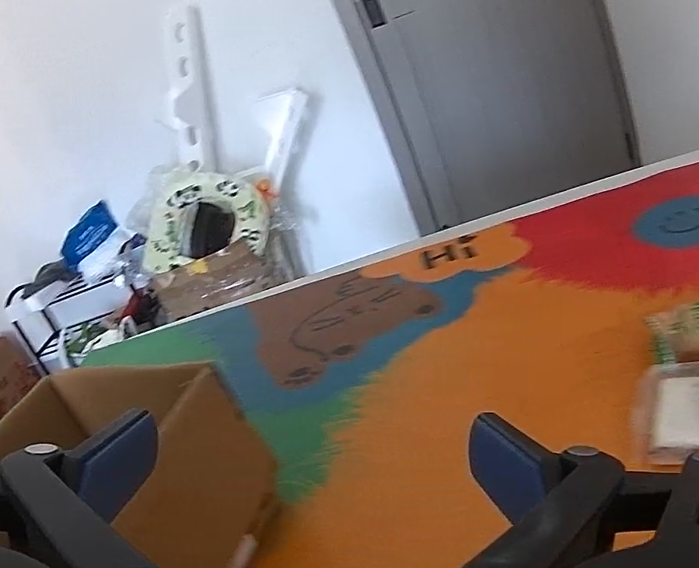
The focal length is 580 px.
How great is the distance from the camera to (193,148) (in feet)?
6.00

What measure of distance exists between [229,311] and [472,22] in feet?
4.93

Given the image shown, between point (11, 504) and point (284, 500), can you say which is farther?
point (284, 500)

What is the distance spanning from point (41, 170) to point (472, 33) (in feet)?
5.37

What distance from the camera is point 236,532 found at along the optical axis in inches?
10.49

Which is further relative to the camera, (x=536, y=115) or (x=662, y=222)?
(x=536, y=115)

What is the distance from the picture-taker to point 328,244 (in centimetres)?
206.4

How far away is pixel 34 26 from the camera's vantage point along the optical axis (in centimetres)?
172.4

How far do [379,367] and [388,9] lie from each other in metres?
1.59

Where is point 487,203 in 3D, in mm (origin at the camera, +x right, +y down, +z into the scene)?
(484, -280, 1980)

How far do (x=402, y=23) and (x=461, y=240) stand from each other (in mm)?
1416

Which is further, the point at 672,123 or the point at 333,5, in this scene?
the point at 333,5

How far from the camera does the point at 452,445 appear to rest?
12.60 inches

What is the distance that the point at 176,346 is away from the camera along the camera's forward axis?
0.57 metres

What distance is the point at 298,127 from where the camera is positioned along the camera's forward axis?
1.88 m

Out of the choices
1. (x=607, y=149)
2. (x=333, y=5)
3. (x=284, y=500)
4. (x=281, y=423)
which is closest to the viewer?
(x=284, y=500)

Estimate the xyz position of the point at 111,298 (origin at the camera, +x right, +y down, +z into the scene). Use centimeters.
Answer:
(-90.3, 5.7, 208.8)

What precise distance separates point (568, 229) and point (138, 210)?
1512 millimetres

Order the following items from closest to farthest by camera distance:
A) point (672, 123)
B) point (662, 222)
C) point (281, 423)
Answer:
1. point (281, 423)
2. point (662, 222)
3. point (672, 123)

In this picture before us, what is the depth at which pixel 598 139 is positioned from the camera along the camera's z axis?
1.86 meters

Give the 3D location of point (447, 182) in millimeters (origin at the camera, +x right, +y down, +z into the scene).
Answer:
(337, -347, 1954)

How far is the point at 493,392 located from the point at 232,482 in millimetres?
167

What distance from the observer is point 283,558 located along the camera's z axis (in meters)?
0.28
